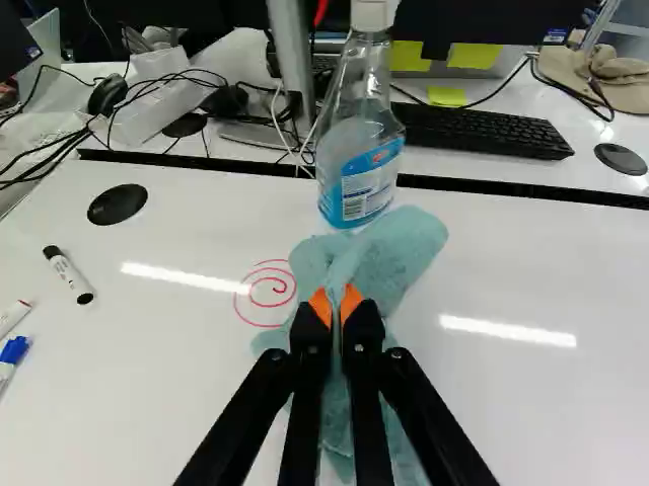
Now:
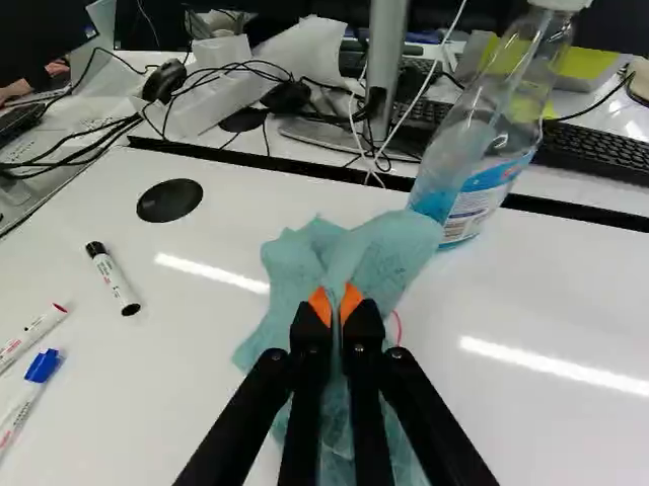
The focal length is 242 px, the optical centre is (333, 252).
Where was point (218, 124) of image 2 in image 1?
[161, 131]
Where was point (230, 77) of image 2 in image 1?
[169, 87]
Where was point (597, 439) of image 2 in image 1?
[460, 358]
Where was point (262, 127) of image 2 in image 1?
[201, 131]
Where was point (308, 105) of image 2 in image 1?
[245, 108]
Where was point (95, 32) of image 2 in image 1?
[39, 52]
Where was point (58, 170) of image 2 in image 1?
[14, 187]
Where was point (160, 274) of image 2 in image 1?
[110, 268]
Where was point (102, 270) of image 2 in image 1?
[59, 268]
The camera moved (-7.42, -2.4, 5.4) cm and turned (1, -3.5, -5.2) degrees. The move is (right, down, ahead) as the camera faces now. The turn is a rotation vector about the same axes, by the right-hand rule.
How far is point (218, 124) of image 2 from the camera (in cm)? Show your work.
Same point in image 1: (161, 131)
Lens distortion: small
With the camera's turn undone = (161, 131) rotated by (-1, 3.5, 5.2) degrees = (194, 127)
Shift in x = 194 - 218 = -24 px
Pixels from centre = 194 - 333 = -139 px
Depth = (focal length * move right - pixels from centre * move ahead) / shift = (242 * (-7.42) - (-139) * 5.4) / (-24) = (-1795.64 - (-750.6)) / (-24) = -1045.04 / (-24) = 43.5 cm
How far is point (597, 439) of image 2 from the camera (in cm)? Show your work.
Same point in image 1: (460, 358)
Lens distortion: too large to triangulate
Depth ~ 17.6 cm
